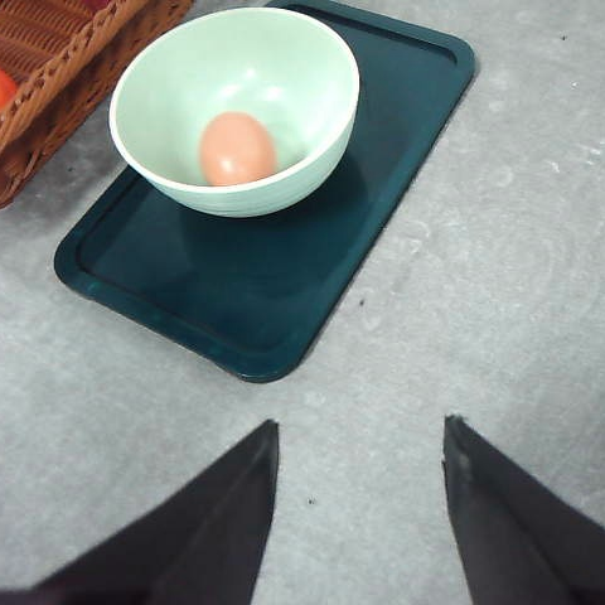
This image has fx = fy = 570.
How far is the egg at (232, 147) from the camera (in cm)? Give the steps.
Physical size ≈ 4.0 cm
Endpoints: (200, 153), (271, 142)
Size in the image = √((271 - 200)² + (153 - 142)²) = 72 px
Depth = focal length × physical size / size in the image = 570 × 4.0 / 72 = 31.7 cm
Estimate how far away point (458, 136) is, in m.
0.360
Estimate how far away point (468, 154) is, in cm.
35.3
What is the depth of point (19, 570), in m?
0.263
